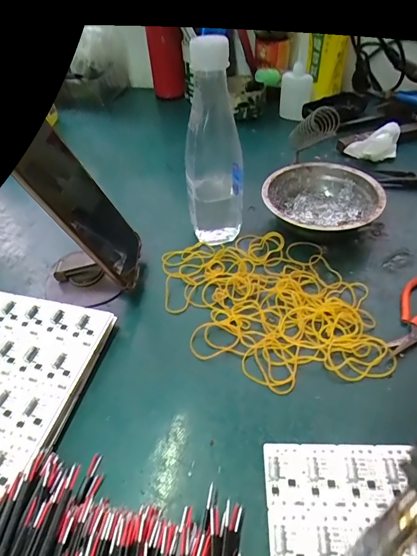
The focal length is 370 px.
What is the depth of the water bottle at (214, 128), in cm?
36.3
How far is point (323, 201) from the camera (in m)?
0.394
